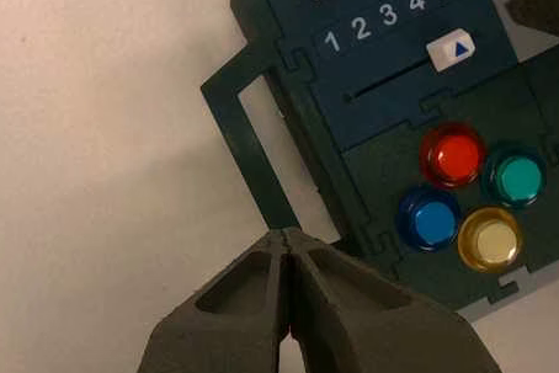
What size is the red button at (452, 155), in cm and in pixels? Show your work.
Physical size ≈ 3.0 cm
Endpoints: (420, 155), (484, 155)
Size in pixels = 484 − 420 = 64 px
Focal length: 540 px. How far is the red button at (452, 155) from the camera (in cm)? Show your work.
Depth = focal length × physical size ÷ size in pixels = 540 × 3.0 ÷ 64 = 25.3 cm
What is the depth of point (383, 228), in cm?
26.3
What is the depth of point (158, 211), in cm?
34.4
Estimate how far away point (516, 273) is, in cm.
26.9
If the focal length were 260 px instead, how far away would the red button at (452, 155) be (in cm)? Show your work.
Depth = focal length × physical size ÷ size in pixels = 260 × 3.0 ÷ 64 = 12.2 cm
